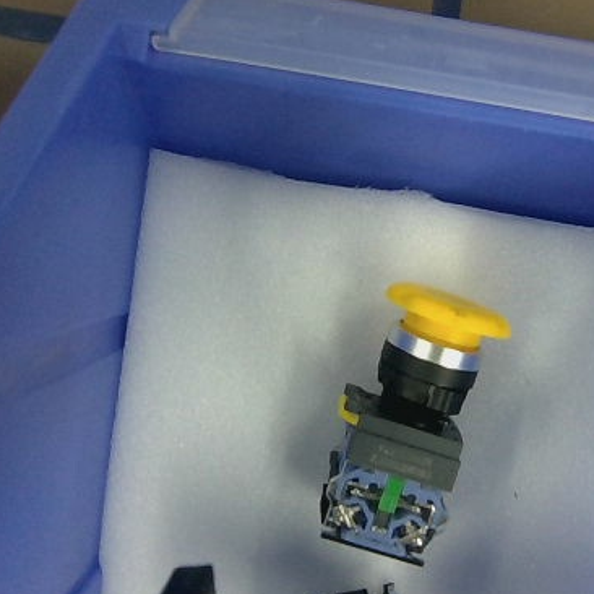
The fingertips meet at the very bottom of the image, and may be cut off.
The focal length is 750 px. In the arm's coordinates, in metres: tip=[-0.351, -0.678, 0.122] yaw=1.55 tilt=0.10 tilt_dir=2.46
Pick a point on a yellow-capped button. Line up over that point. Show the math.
Yellow-capped button: pixel (421, 413)
Where the gripper would land: (417, 506)
Error right in the picture ~ 0.002 m
Error up in the picture ~ 0.026 m
Picture right, in the arm's axes = (cos(yaw), sin(yaw)) = (cos(1.55), sin(1.55)) = (0.021, 1.000)
Picture up, in the arm's axes = (-sin(yaw), cos(yaw)) = (-1.000, 0.021)
Move = error right * picture right + error up * picture up = 0.002 * (0.021, 1.000) + 0.026 * (-1.000, 0.021) = (-0.026, 0.003) m
Goal = tip + move = (-0.351, -0.678) + (-0.026, 0.003) = (-0.377, -0.675) m
Length of the move = sqrt((-0.026)**2 + 0.003**2) = 0.026 m
Already lined up (within 0.02 m)? 0.026 >= 0.02, so no
